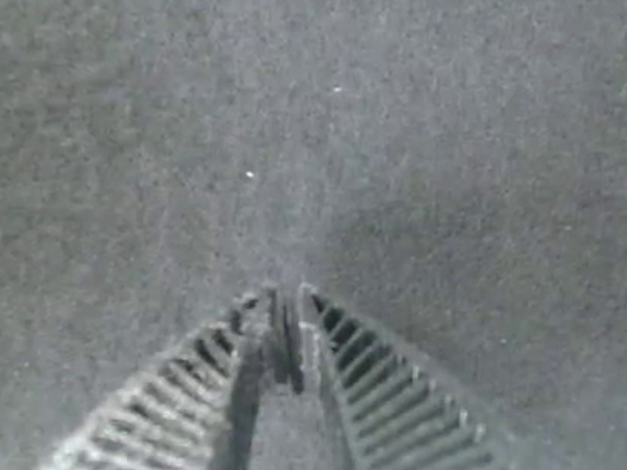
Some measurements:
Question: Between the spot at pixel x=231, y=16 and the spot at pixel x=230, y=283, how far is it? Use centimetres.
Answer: Roughly 5.4 centimetres.

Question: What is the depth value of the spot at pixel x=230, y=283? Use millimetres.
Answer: I'd say 144 millimetres.

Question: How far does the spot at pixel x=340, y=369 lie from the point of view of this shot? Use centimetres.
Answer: Approximately 10.7 centimetres.

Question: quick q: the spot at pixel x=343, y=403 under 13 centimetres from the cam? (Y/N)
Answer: Y

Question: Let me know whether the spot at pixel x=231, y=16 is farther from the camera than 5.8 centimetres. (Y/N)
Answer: Y

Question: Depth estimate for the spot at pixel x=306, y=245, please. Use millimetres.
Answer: Its depth is about 142 millimetres.

